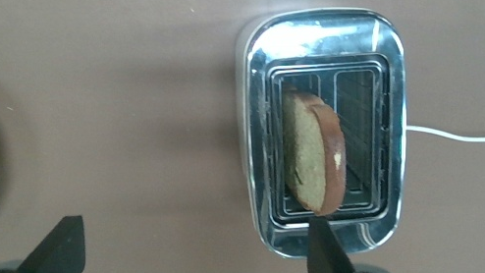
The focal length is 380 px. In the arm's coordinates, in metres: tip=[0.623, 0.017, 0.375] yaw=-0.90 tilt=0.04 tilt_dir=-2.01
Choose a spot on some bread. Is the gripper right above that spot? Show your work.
Bread: at (315, 163)
Going straight down, the gripper lands at: (210, 91)
Error right in the image ≈ 0.093 m
Error up in the image ≈ -0.031 m
Image right, in the arm's axes = (cos(yaw), sin(yaw)) = (cos(-0.90), sin(-0.90)) = (0.622, -0.783)
Image up, in the arm's axes = (-sin(yaw), cos(yaw)) = (0.783, 0.622)
Move = error right × image right + error up × image up = 0.093 × (0.622, -0.783) + (-0.031) × (0.783, 0.622) = (0.034, -0.092) m
Target = tip + move = (0.623, 0.017) + (0.034, -0.092) = (0.657, -0.075) m
Length of the move = √(0.034² + (-0.092)²) = 0.098 m
Lined up (within 0.02 m)? 0.098 ≥ 0.02, so no
